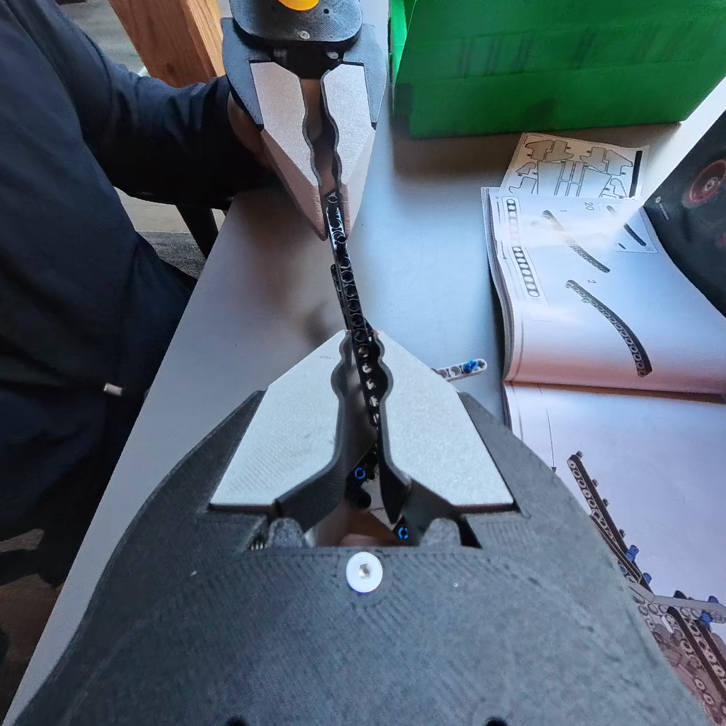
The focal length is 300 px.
the spot at pixel <388, 102> depth (from camera)	13.7 inches
the table seen at <416, 251> depth (from camera)	9.9 inches
the spot at pixel <493, 498> depth (from camera)	2.6 inches
the spot at pixel <559, 481> depth (from camera)	2.7 inches
the spot at pixel <617, 492> depth (from camera)	6.5 inches
